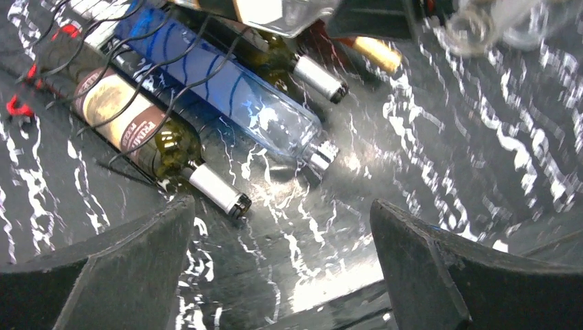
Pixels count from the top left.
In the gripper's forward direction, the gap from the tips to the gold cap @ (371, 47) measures 0.284 m.
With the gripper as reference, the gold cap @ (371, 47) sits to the right.
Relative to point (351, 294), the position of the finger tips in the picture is higher.
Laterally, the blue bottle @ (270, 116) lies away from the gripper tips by 0.015 m to the left.
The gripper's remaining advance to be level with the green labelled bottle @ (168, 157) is 0.131 m.
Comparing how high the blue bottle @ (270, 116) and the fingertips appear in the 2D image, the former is higher.
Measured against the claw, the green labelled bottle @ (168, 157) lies left.
